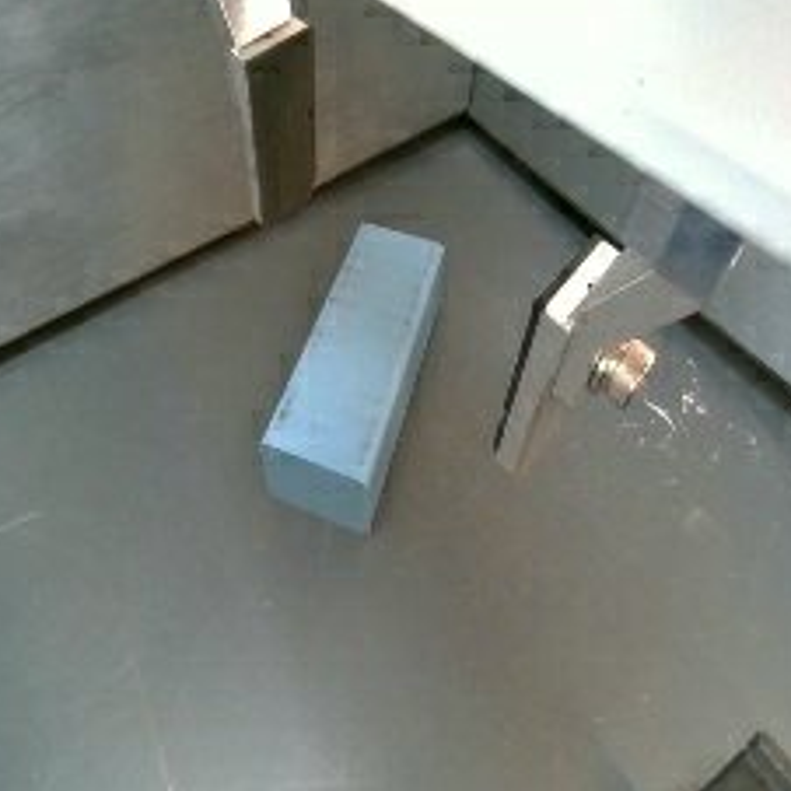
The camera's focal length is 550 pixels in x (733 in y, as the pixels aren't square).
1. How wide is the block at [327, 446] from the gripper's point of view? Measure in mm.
around 41 millimetres
